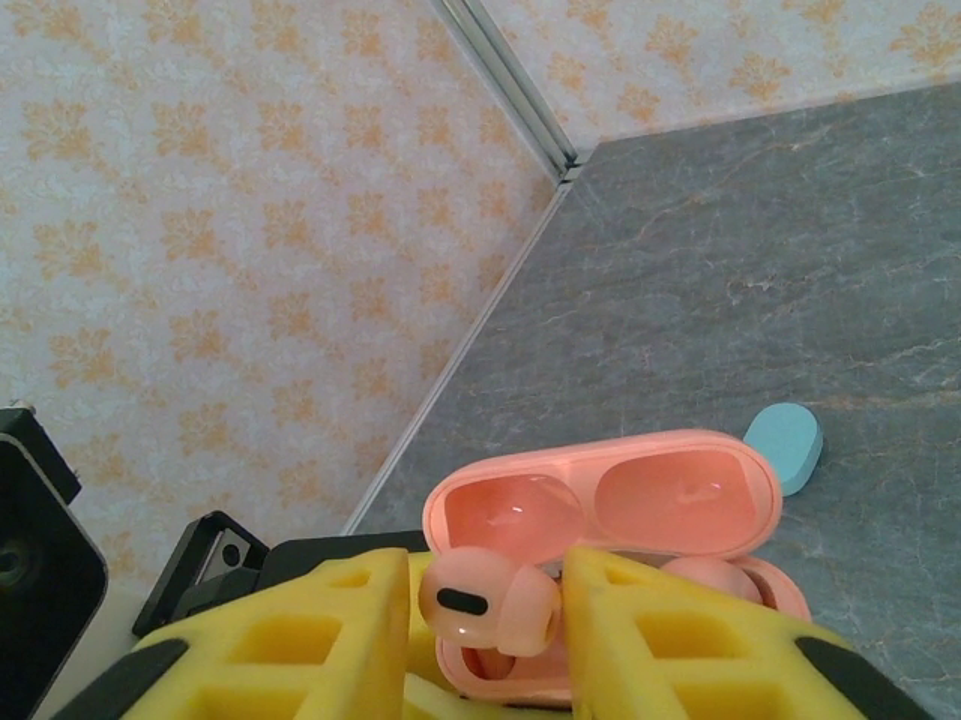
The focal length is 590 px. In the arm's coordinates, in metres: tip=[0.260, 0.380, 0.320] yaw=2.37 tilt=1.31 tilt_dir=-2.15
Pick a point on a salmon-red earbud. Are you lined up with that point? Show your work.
Salmon-red earbud: pixel (488, 597)
Where the gripper would land, going straight down: (488, 575)
Gap right in the picture ≈ -0.001 m
Gap up in the picture ≈ -0.004 m
Picture right, in the arm's axes = (cos(yaw), sin(yaw)) = (cos(2.37), sin(2.37)) = (-0.717, 0.697)
Picture up, in the arm's axes = (-sin(yaw), cos(yaw)) = (-0.697, -0.717)
Move = gap right · picture right + gap up · picture up = -0.001 · (-0.717, 0.697) + (-0.004) · (-0.697, -0.717) = (0.004, 0.002) m
Goal = tip + move = (0.260, 0.380) + (0.004, 0.002) = (0.264, 0.382) m
Distance to move = √(0.004² + 0.002²) = 0.004 m
Lined up (within 0.02 m)? 0.004 < 0.02, so yes
